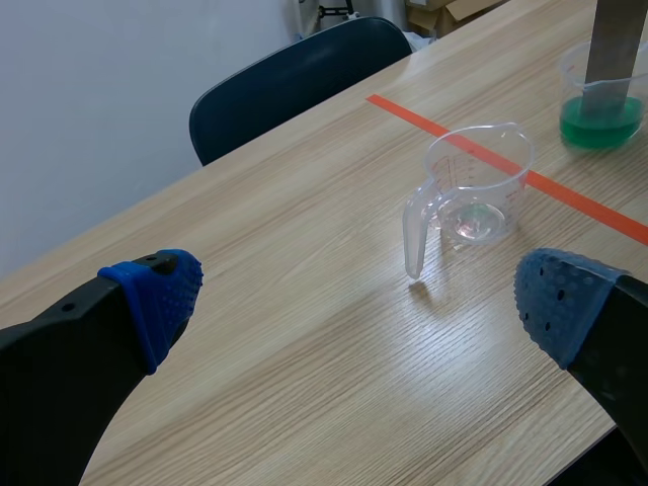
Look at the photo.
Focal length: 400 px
The direct distance between the surface at x=587, y=91 and the table seen at x=305, y=385 works out to 39.4 centimetres.
distance from the surface at x=78, y=382 to the surface at x=124, y=186 is roughly 87.5 centimetres
From the viewpoint of this photo, the table seen at x=305, y=385 is 34.2 centimetres away.
From where the picture was taken, the surface at x=587, y=91 is about 39.2 centimetres away.
The camera depth at the surface at x=161, y=99 is 98.0 centimetres.
The surface at x=26, y=393 and the surface at x=418, y=208 are 31.7 centimetres apart.
Comparing the surface at x=165, y=382 with the surface at x=124, y=186, the nearer to the camera is the surface at x=165, y=382.
Of the surface at x=78, y=382 and the surface at x=418, y=208, nearest the camera position is the surface at x=78, y=382.
